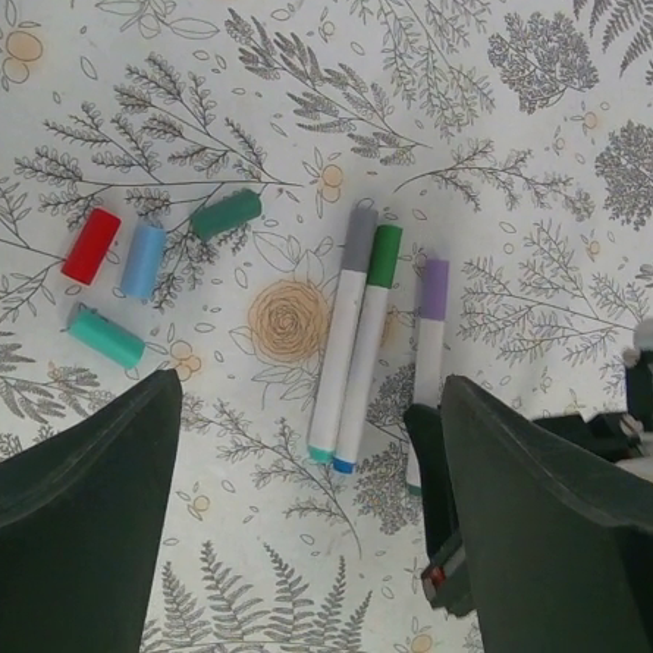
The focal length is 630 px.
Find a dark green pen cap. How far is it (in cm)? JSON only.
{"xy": [388, 235], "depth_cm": 30.4}
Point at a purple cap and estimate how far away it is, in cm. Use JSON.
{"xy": [436, 264], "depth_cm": 32.1}
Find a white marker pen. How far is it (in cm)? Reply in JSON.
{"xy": [432, 323], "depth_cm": 32.0}
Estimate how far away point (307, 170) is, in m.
0.294
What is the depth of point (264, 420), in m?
0.298
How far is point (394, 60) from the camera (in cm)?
30.5
